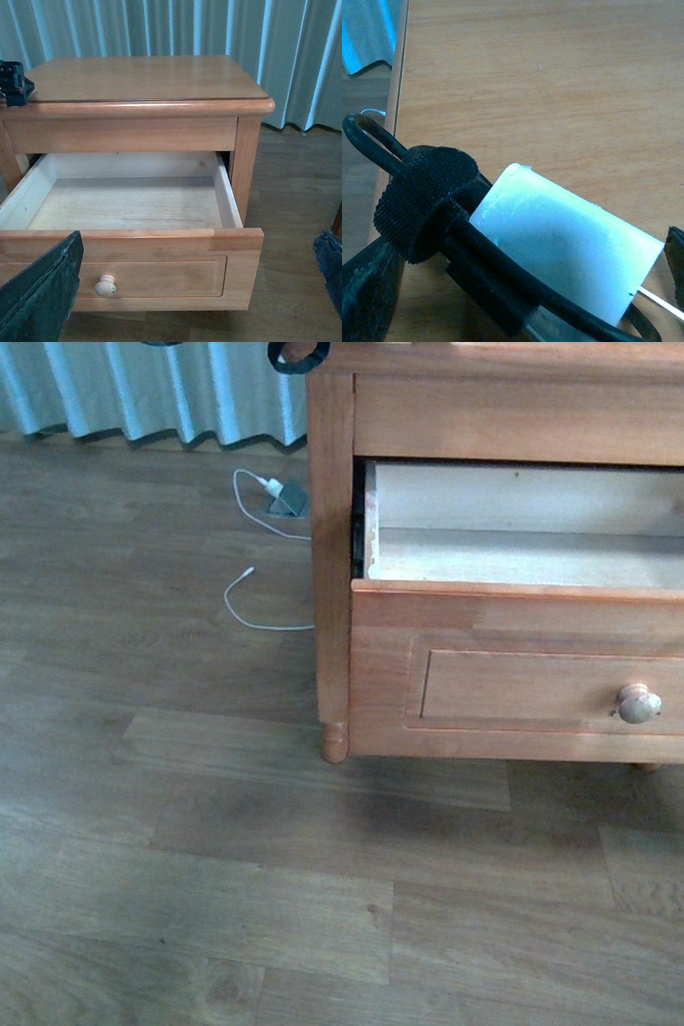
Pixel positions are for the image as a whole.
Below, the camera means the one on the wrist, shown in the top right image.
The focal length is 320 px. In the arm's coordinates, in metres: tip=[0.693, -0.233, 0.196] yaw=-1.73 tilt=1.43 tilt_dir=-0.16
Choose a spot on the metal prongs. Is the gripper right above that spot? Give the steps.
Metal prongs: at (677, 315)
Going straight down, the gripper lands at: (526, 246)
Offset right in the picture ~ 0.040 m
Offset up in the picture ~ -0.021 m
Picture right, in the arm's axes = (cos(yaw), sin(yaw)) = (cos(-1.73), sin(-1.73)) = (-0.159, -0.987)
Picture up, in the arm's axes = (-sin(yaw), cos(yaw)) = (0.987, -0.159)
Move = offset right * picture right + offset up * picture up = 0.040 * (-0.159, -0.987) + (-0.021) * (0.987, -0.159) = (-0.027, -0.036) m
Goal = tip + move = (0.693, -0.233) + (-0.027, -0.036) = (0.666, -0.269) m
Distance to move = sqrt((-0.027)**2 + (-0.036)**2) = 0.045 m
Lined up (within 0.02 m)? 0.045 >= 0.02, so no
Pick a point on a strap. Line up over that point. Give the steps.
Strap: at (421, 202)
Going straight down, the gripper lands at: (526, 246)
Offset right in the picture ~ -0.026 m
Offset up in the picture ~ -0.016 m, after correcting for the viewing angle (in raw pixels, the point is above the landing spot)
Picture right, in the arm's axes = (cos(yaw), sin(yaw)) = (cos(-1.73), sin(-1.73)) = (-0.159, -0.987)
Picture up, in the arm's axes = (-sin(yaw), cos(yaw)) = (0.987, -0.159)
Move = offset right * picture right + offset up * picture up = -0.026 * (-0.159, -0.987) + (-0.016) * (0.987, -0.159) = (-0.012, 0.028) m
Goal = tip + move = (0.693, -0.233) + (-0.012, 0.028) = (0.681, -0.205) m
Distance to move = sqrt((-0.012)**2 + 0.028**2) = 0.030 m
Lined up before moving (within 0.02 m)? 0.030 >= 0.02, so no
